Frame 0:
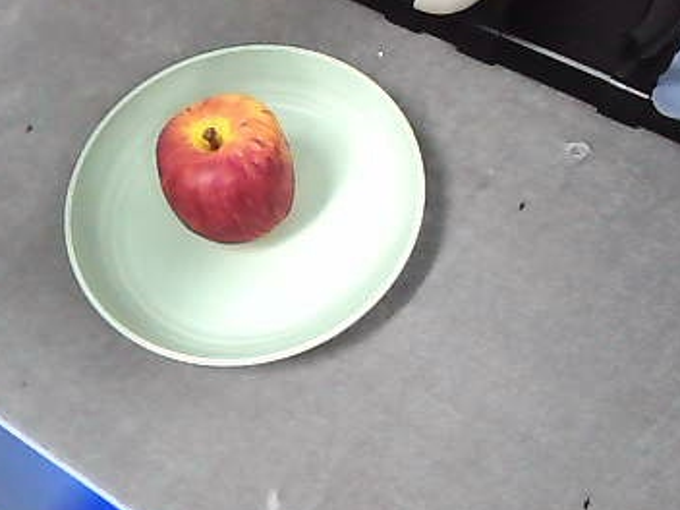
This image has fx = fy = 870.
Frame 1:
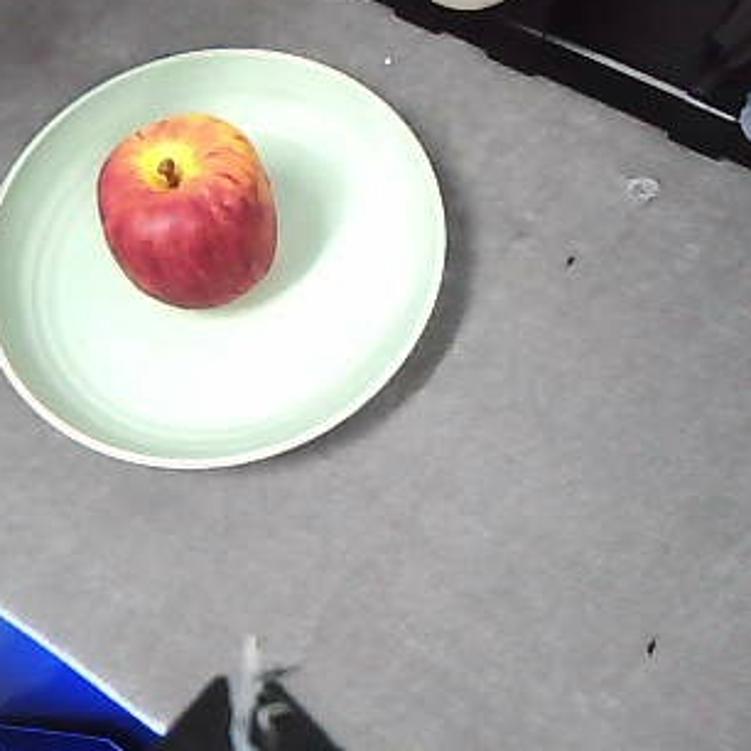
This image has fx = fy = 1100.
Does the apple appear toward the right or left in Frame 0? left
